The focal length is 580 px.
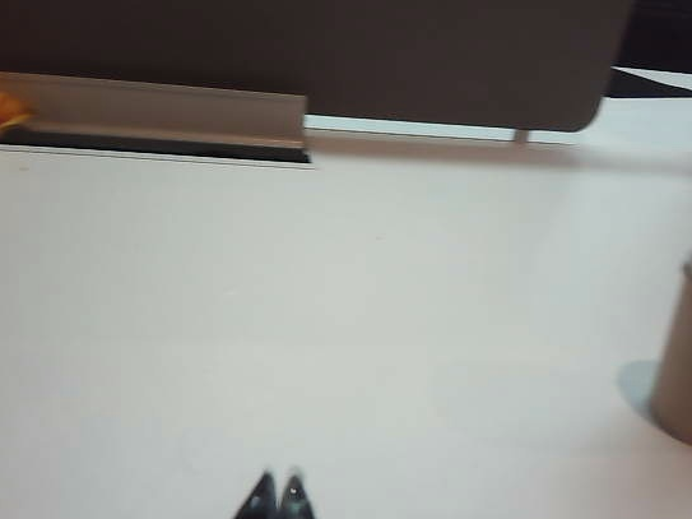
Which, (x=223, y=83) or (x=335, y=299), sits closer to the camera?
(x=335, y=299)

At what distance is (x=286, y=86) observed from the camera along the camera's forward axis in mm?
743

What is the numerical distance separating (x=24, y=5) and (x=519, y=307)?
0.621 metres

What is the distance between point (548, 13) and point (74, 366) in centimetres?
69.0

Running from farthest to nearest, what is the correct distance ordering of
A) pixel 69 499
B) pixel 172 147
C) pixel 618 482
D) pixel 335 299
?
pixel 172 147 > pixel 335 299 > pixel 618 482 > pixel 69 499

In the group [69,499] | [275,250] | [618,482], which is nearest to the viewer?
[69,499]

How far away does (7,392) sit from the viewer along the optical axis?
312mm

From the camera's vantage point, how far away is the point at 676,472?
31.7 cm

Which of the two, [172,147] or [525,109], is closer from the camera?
[172,147]

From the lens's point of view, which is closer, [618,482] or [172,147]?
[618,482]

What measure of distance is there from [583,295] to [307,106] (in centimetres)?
44.0

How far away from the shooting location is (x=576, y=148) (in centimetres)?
85.1

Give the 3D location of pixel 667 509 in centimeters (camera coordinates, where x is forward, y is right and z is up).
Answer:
(29.4, 16.2, -12.6)

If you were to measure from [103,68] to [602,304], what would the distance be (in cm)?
60.8

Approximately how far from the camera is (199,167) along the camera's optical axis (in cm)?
62.8

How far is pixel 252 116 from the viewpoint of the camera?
0.728 m

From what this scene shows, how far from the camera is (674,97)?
4.186 ft

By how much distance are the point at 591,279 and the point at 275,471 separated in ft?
1.108

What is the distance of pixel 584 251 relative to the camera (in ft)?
1.802

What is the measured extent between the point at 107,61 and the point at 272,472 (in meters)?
0.588

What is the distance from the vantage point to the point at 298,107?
73.3 centimetres

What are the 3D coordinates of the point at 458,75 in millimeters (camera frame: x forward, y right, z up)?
(768, 147, 241)

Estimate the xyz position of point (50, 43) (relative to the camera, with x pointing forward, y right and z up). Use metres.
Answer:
(0.673, -0.344, 0.250)
